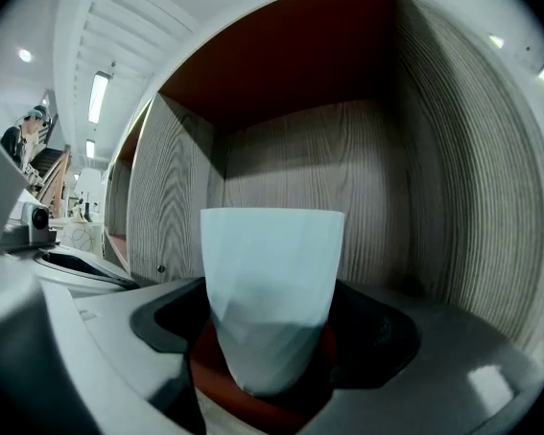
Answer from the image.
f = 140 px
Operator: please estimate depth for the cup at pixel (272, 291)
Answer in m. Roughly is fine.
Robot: Approx. 0.05 metres.
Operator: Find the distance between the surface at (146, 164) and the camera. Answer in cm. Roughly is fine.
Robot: Approx. 12 centimetres.
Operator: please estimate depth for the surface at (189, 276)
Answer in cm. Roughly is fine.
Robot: Approx. 17 centimetres.
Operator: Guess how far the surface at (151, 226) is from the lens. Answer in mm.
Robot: Approx. 129 millimetres.
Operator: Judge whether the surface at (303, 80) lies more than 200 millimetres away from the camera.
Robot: No.
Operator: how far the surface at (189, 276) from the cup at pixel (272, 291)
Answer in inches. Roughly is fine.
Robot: Approx. 7 inches.
